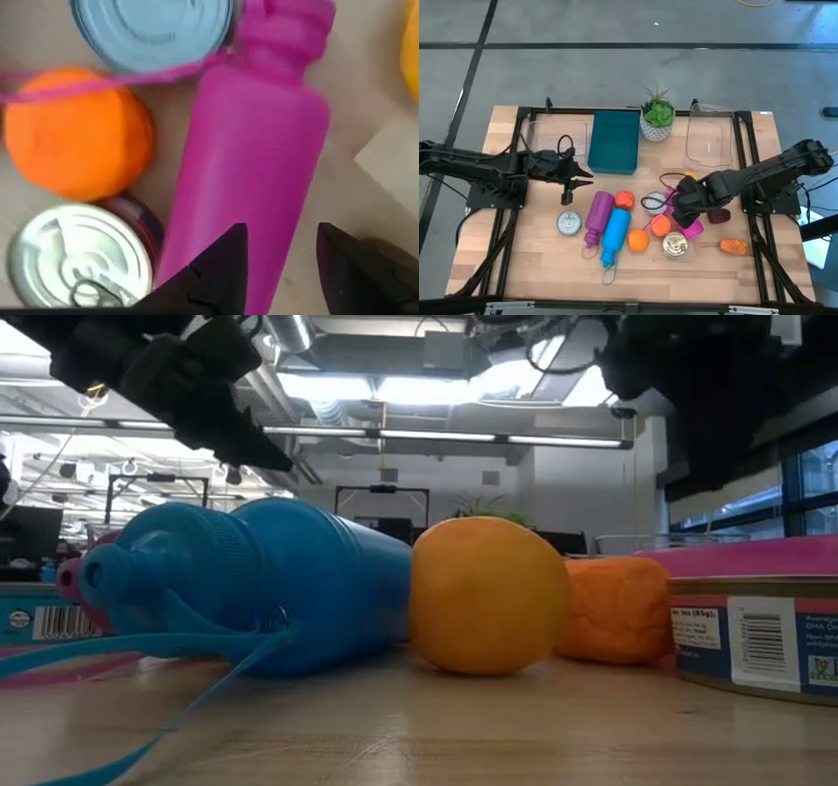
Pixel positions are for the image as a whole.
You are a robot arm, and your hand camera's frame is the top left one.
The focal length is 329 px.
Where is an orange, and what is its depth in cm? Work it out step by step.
Pixel: (80, 132)
Edge pixels: (73, 97), (88, 200)
Size in pixels = √((88 − 73)² + (200 − 97)²) = 104 px
Actual size ≈ 5.4 cm
Depth = focal length × actual size ÷ size in pixels = 329 × 5.4 ÷ 104 = 17.1 cm
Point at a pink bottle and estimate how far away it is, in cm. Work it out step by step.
Pixel: (256, 142)
Edge pixels: (186, 139), (313, 172)
Size in pixels = √((313 − 186)² + (172 − 139)²) = 131 px
Actual size ≈ 6.6 cm
Depth = focal length × actual size ÷ size in pixels = 329 × 6.6 ÷ 131 = 16.6 cm
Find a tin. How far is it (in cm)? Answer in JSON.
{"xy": [80, 258], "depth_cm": 19.4}
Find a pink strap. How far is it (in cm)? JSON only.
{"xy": [34, 82], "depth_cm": 16.2}
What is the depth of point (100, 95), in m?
0.16
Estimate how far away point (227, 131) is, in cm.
15.3
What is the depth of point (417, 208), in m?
0.23
